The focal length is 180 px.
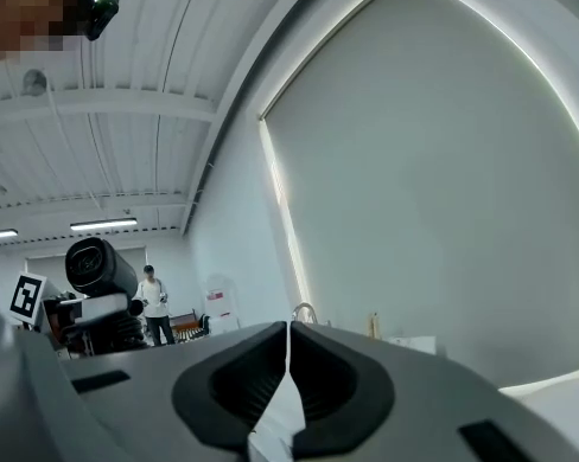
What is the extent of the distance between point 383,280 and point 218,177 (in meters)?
2.030

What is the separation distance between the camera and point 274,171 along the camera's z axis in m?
1.391

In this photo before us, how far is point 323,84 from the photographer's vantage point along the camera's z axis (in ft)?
3.224

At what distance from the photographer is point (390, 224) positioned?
77.4 cm

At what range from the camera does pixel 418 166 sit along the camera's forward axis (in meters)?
0.657

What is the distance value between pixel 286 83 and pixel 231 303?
226.2 cm

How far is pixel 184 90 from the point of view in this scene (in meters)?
1.287

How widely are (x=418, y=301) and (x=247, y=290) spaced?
1.414m

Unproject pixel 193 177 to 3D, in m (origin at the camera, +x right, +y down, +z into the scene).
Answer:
(-1.340, -0.759, 2.287)

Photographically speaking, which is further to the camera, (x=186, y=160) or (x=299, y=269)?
(x=186, y=160)

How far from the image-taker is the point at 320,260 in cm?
111.1

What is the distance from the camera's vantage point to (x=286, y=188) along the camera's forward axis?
4.346 feet

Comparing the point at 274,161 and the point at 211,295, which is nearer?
the point at 274,161

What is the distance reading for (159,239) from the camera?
379.9cm

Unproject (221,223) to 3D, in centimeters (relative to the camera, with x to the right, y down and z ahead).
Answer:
(-82.3, -9.3, 208.3)

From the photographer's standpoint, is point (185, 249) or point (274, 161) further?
point (185, 249)

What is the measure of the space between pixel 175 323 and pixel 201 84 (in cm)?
447.3

